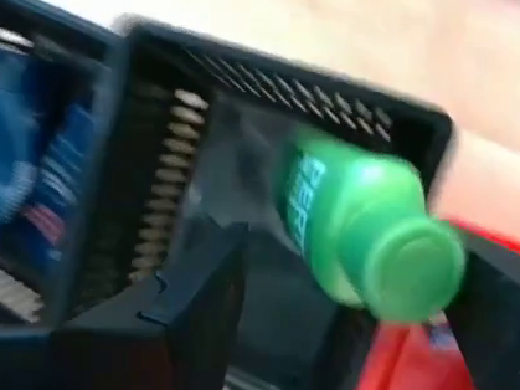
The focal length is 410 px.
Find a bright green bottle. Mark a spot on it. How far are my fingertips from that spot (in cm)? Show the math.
Where the fingertips would meet: pixel (348, 245), depth ~ 10.9 cm
Bright green bottle: pixel (366, 232), depth ~ 8.3 cm
Ahead = object depth - fingertip depth = 8.3 - 10.9 = -2.6 cm
Right of the fingertips ~ 0.1 cm
Down from the fingertips ~ -0.7 cm
Straight-line distance = sqrt(ahead**2 + right**2 + down**2) = sqrt((-2.6)**2 + 0.1**2 + (-0.7)**2) = 2.7 cm
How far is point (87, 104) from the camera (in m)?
0.180
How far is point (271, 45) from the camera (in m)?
0.181
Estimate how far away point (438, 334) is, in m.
0.162
